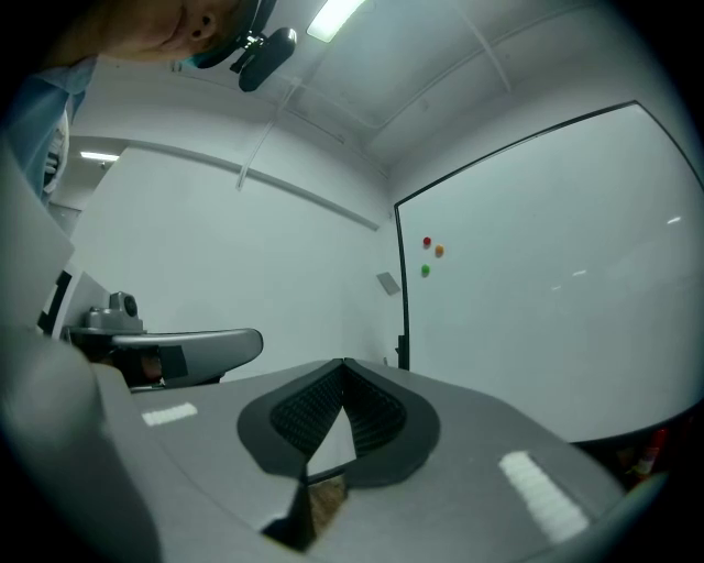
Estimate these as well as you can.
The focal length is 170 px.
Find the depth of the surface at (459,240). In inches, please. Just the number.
18.0

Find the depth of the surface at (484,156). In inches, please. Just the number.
15.7

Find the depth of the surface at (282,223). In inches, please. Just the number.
39.9

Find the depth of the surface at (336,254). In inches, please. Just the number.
47.8

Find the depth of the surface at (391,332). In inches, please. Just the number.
52.9

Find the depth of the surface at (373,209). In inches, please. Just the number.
60.1

